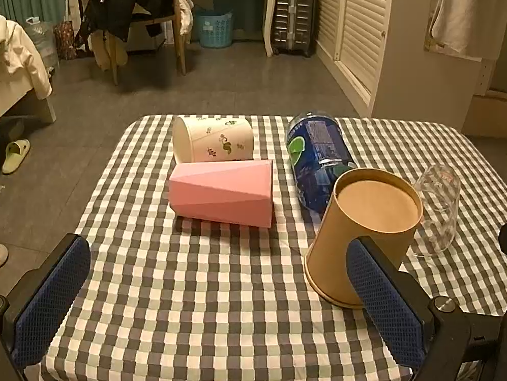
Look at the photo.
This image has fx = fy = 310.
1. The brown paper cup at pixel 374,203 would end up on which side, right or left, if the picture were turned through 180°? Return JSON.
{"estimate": "left"}
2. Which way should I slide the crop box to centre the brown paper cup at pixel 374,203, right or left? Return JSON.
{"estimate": "right"}
